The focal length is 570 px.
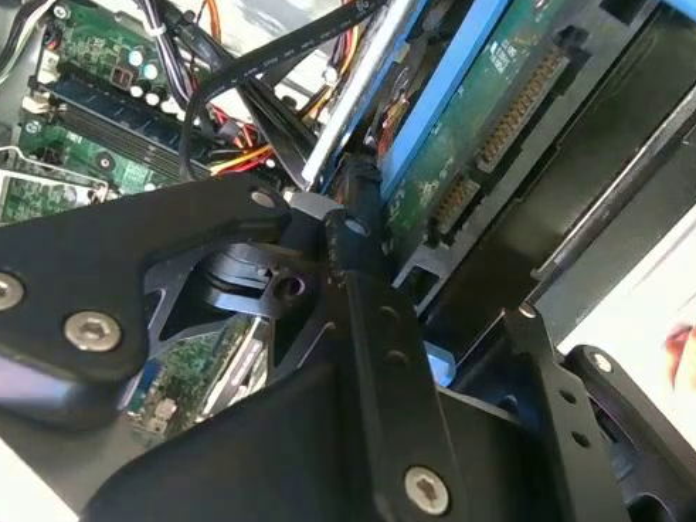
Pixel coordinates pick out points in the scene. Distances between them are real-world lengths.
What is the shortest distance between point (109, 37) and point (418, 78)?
213mm

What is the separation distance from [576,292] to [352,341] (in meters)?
0.124

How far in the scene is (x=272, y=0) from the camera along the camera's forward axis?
298 millimetres

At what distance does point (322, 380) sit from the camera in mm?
80

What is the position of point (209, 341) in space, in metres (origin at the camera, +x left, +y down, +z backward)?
(0.100, 0.058, -0.413)

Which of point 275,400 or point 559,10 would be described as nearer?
point 275,400

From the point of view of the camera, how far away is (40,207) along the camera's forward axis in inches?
14.11

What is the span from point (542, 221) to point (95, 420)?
3.45 inches

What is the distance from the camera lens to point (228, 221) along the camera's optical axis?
9.9 cm

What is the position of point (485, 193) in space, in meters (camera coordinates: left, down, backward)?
(-0.028, -0.014, -0.115)

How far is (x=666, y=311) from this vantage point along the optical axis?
1.299 feet

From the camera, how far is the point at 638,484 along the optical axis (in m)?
0.096

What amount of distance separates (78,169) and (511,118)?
0.304 m

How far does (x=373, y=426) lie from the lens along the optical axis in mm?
68

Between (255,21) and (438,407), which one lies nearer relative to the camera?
(438,407)

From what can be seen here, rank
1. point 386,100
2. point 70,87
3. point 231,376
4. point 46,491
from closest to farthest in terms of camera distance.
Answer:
point 46,491
point 386,100
point 70,87
point 231,376

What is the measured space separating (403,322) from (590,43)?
0.060m

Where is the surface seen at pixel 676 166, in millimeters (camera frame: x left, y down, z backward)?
(-94, -27, -155)

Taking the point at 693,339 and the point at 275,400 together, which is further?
the point at 693,339

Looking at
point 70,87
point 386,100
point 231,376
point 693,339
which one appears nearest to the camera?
point 386,100

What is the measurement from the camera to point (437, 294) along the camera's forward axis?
12.5cm

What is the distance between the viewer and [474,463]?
0.257 ft

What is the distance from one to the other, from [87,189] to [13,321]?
0.305m
